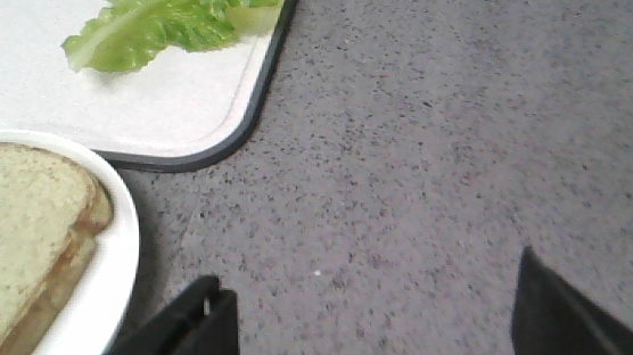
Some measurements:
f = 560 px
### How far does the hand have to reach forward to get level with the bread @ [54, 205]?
Approx. 15.2 cm.

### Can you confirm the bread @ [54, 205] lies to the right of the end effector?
no

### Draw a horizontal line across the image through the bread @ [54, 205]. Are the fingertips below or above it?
Below.

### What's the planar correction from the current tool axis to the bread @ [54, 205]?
15.4 cm to the left, then 4.8 cm down.

